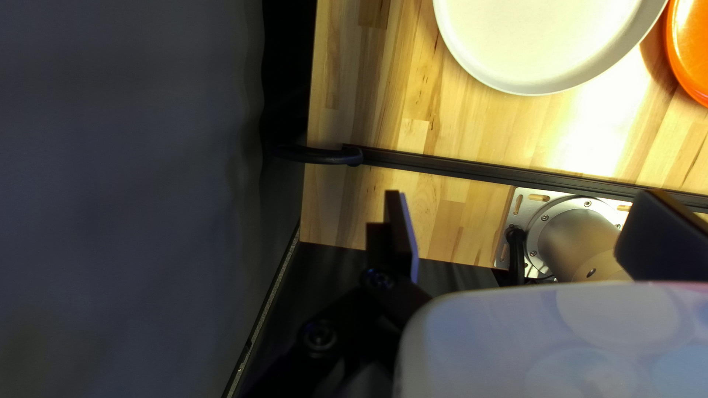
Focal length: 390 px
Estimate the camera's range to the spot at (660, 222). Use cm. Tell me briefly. Relative to the camera, the spot at (660, 222) sits at a depth of 12.8 cm.
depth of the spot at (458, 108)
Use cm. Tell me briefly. From where the picture was taken, the spot at (458, 108) is about 48.8 cm away.
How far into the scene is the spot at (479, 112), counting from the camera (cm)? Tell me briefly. The spot at (479, 112) lies at roughly 48.8 cm from the camera.
